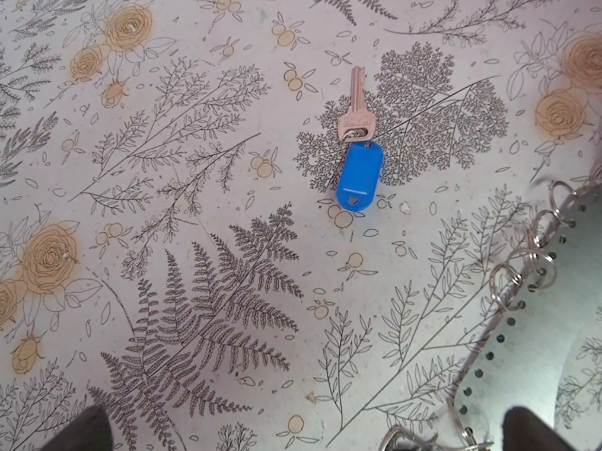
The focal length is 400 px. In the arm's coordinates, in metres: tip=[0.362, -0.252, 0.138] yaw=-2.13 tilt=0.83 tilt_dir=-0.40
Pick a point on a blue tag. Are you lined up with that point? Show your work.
Blue tag: at (363, 154)
Going straight down, the gripper lands at: (346, 388)
Offset right in the picture: about 0.016 m
Offset up in the picture: about 0.123 m
Picture right, in the arm's axes = (cos(yaw), sin(yaw)) = (cos(-2.13), sin(-2.13)) = (-0.531, -0.848)
Picture up, in the arm's axes = (-sin(yaw), cos(yaw)) = (0.848, -0.531)
Move = offset right * picture right + offset up * picture up = 0.016 * (-0.531, -0.848) + 0.123 * (0.848, -0.531) = (0.096, -0.079) m
Target = tip + move = (0.362, -0.252) + (0.096, -0.079) = (0.458, -0.331) m
Distance to move = sqrt(0.096^2 + (-0.079)^2) = 0.124 m
Lined up (within 0.02 m)? 0.124 >= 0.02, so no
